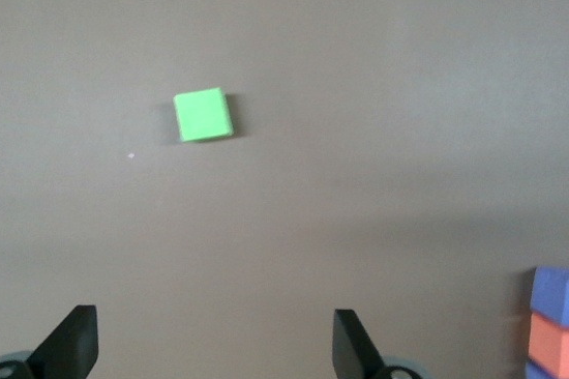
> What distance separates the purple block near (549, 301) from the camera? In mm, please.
Roughly 520 mm from the viewpoint.
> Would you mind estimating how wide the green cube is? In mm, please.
It measures about 63 mm.
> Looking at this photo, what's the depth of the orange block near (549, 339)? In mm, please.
Estimated at 522 mm.
